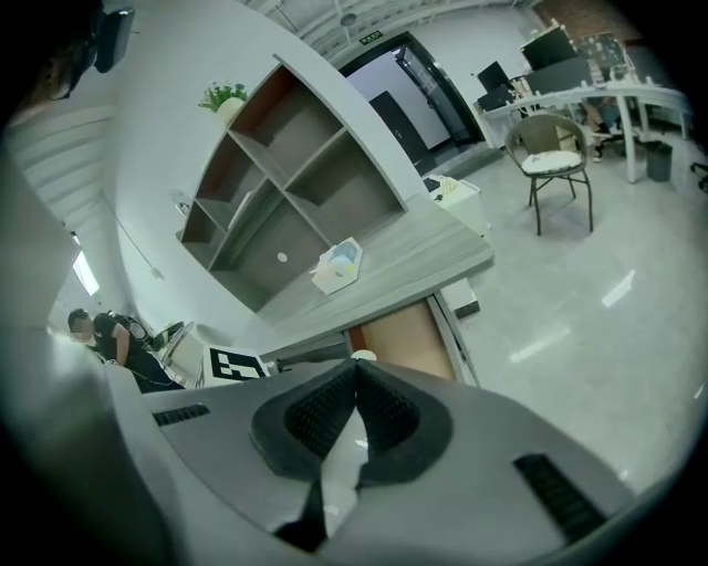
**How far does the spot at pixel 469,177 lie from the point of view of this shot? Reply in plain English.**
Roughly 72.6 inches.

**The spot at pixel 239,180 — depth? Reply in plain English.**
The spot at pixel 239,180 sits about 19.3 inches away.

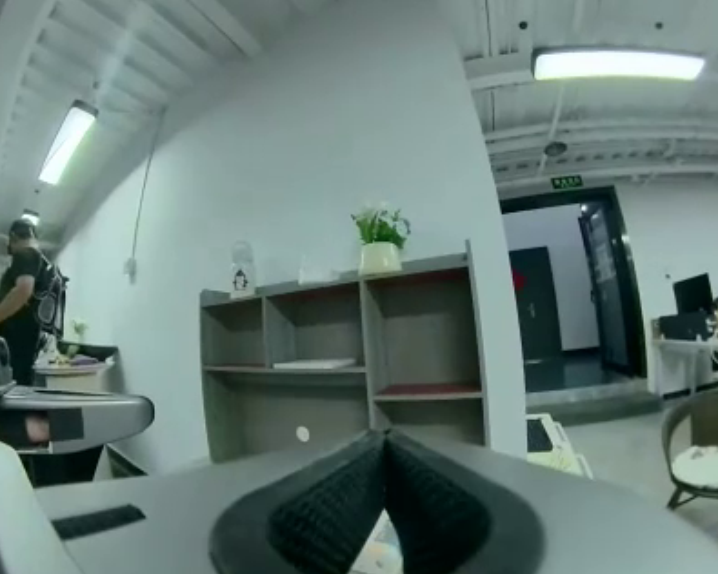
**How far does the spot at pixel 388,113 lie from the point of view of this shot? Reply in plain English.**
Roughly 30.8 inches.

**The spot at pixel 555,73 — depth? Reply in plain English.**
The spot at pixel 555,73 sits about 38.8 inches away.

